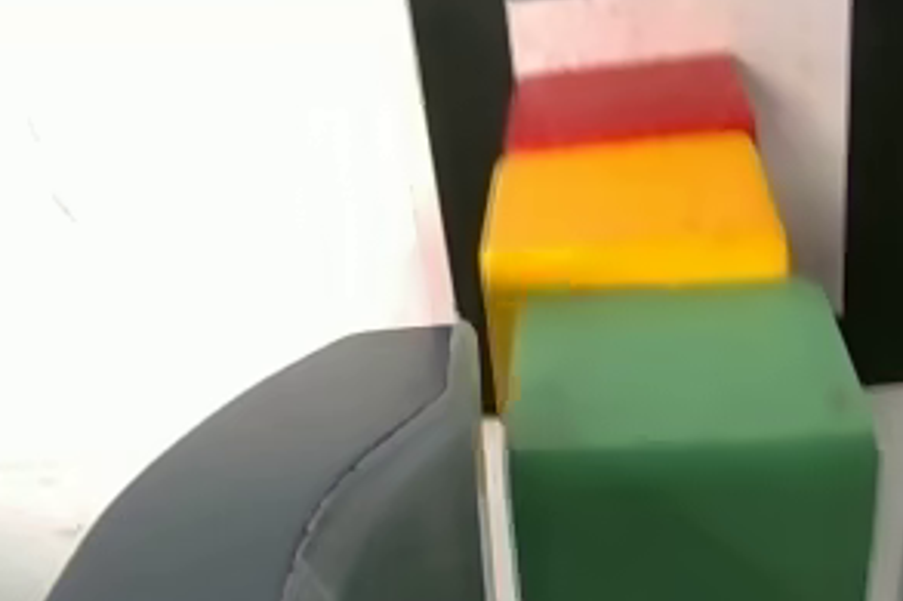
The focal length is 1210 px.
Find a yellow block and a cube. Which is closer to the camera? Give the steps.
Yellow block: pixel (673, 211), depth ≈ 16.9 cm
Cube: pixel (661, 97), depth ≈ 20.6 cm
Comparison: 16.9 < 20.6
Closer: yellow block
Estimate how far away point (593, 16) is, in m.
0.220
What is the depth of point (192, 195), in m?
0.244
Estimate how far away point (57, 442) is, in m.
0.280
